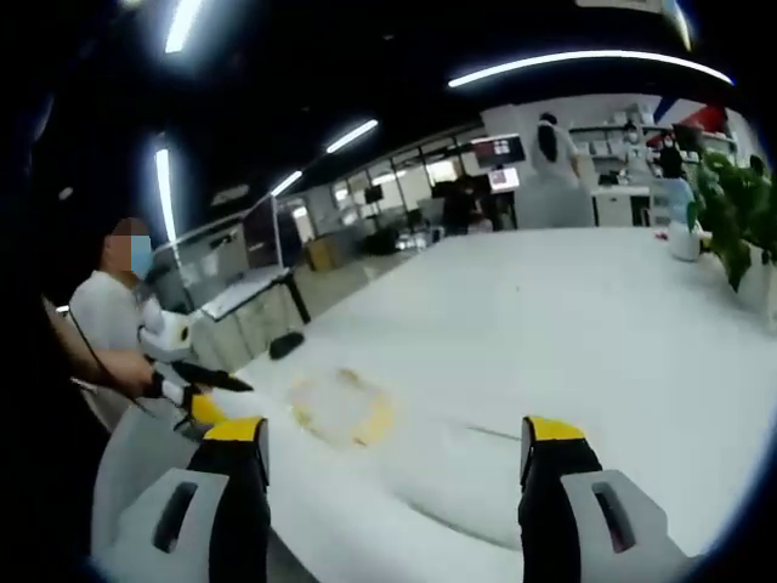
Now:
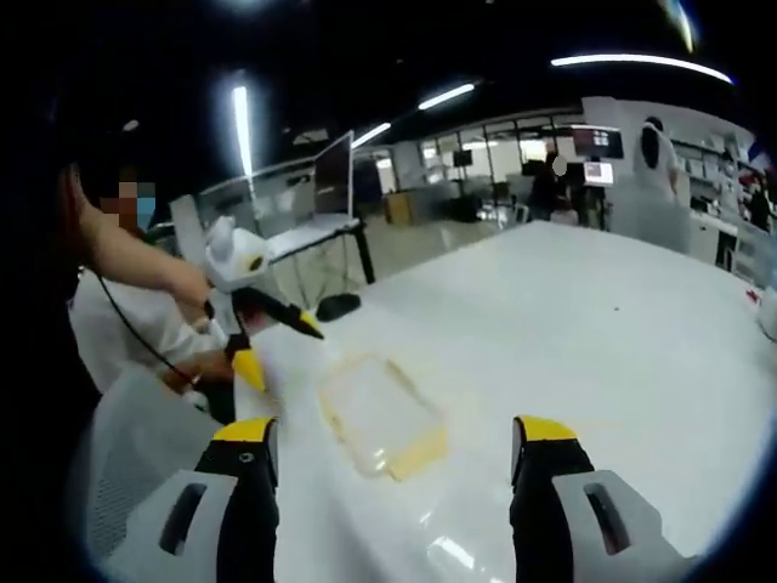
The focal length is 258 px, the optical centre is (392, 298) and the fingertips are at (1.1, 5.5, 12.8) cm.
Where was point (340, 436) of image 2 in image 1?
[312, 429]
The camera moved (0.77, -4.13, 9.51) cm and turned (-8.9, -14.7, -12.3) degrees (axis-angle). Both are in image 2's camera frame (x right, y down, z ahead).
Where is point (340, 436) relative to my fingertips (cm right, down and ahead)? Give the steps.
Match in image 1: (312, 429)
Lens distortion: large, but it has little effect on this depth
With the camera's turn undone = (312, 429) rotated by (8.9, 14.7, 12.3) degrees = (364, 366)
Parallax in y = 366 - 436 = -70 px
Pixels from centre = 366 - 298 = 68 px
Depth = (focal length * move down - pixels from centre * move ahead) / parallax = (258 * (-4.13) - 68 * 9.51) / (-70) = (-1065.54 - 646.68) / (-70) = -1712.22 / (-70) = 24.5 cm
Right of the camera ≈ -5.7 cm
Down from the camera ≈ 14.8 cm
From the fingertips = (right, down, depth) - fingertips = (-5.7, 14.8, 24.5) - (1.1, 5.5, 12.8) = (-6.8, 9.3, 11.7) cm
Would the fingertips close on that exact spot? no
